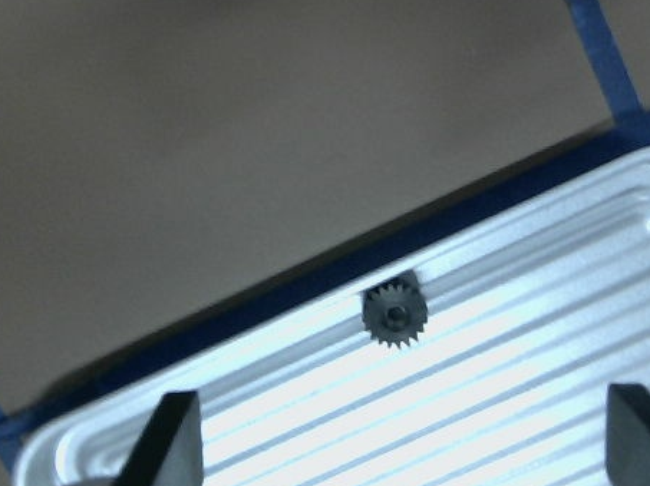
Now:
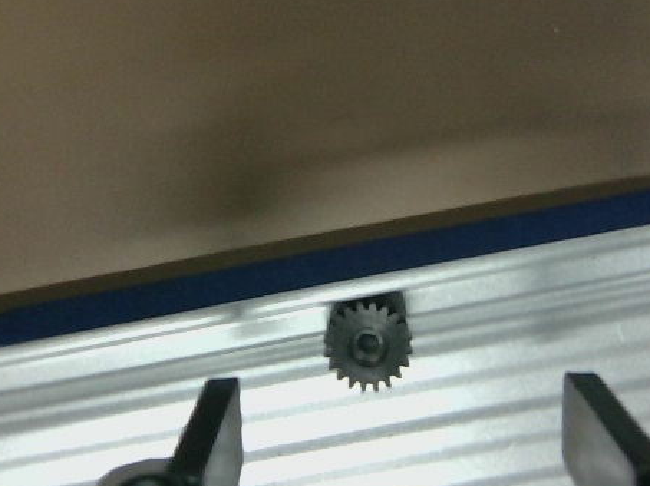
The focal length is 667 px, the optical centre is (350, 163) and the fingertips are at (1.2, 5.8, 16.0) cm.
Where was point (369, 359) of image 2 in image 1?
[398, 325]
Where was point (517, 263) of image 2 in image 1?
[491, 227]
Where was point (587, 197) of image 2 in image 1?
[531, 165]
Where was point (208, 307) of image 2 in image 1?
[274, 316]
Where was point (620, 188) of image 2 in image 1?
[555, 152]
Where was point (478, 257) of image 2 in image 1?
[461, 231]
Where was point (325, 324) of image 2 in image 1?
[361, 308]
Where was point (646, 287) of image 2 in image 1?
[593, 220]
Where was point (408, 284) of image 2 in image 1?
[415, 263]
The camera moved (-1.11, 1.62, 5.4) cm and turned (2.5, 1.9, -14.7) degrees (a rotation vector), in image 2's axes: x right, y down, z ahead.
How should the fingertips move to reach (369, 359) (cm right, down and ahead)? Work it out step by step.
In image 1: (398, 325)
Lens distortion: small
With the camera's turn undone = (398, 325) rotated by (-2.5, -1.9, 14.7) degrees = (330, 360)
Shift in x = 330 - 369 = -39 px
Pixels from centre = 330 - 350 = -20 px
Depth = (focal length × move right - pixels from centre × move ahead) / shift = (667 × (-1.11) - (-20) × 5.4) / (-39) = (-740.37 - (-108)) / (-39) = -632.37 / (-39) = 16.2 cm
Right of the camera = (x - centre x) × depth / focal length = (369 - 350) × 16.2 / 667 = 0.5 cm
Down from the camera = (y - centre y) × depth / focal length = (359 - 163) × 16.2 / 667 = 4.8 cm
From the fingertips = (right, down, depth) - fingertips = (0.5, 4.8, 16.2) - (1.2, 5.8, 16.0) = (-0.7, -1.0, 0.2) cm
Would the fingertips close on that exact spot? yes
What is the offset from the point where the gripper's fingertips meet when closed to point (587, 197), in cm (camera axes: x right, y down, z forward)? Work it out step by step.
In image 1: (531, 165)
Lens distortion: small
With the camera's turn undone = (531, 165) rotated by (-2.5, -1.9, 14.7) degrees = (498, 236)
Shift in x = 498 - 587 = -89 px
Pixels from centre = 498 - 350 = 148 px
Depth = (focal length × move right - pixels from centre × move ahead) / shift = (667 × (-1.11) - 148 × 5.4) / (-89) = (-740.37 - 799.2) / (-89) = -1539.57 / (-89) = 17.3 cm
Right of the camera = (x - centre x) × depth / focal length = (587 - 350) × 17.3 / 667 = 6.1 cm
Down from the camera = (y - centre y) × depth / focal length = (197 - 163) × 17.3 / 667 = 0.9 cm
From the fingertips = (right, down, depth) - fingertips = (6.1, 0.9, 17.3) - (1.2, 5.8, 16.0) = (4.9, -4.9, 1.3) cm
Would the fingertips close on that exact spot? no
